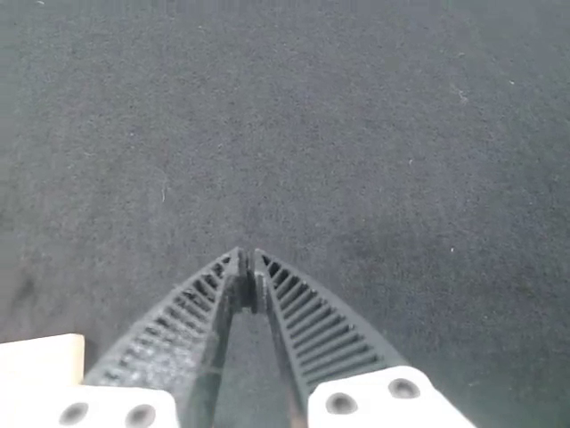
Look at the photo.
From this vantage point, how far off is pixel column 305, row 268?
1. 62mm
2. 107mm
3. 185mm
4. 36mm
3
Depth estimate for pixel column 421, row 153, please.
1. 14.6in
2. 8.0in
2
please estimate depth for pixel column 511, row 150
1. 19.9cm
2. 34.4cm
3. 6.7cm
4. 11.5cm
1
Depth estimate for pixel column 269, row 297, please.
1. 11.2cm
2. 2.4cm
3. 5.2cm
1
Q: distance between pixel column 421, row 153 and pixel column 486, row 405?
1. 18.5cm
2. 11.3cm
2
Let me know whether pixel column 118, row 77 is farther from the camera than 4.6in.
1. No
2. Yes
2
